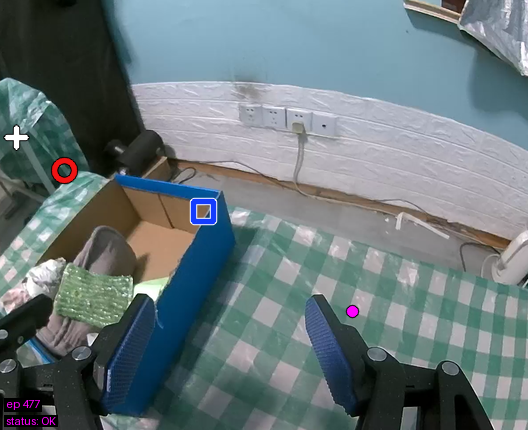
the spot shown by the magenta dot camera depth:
36 cm
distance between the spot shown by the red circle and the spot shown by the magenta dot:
80 cm
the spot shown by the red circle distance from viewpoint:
63 cm
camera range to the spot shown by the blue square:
40 cm
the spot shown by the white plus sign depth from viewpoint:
45 cm
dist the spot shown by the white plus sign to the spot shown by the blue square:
55 cm
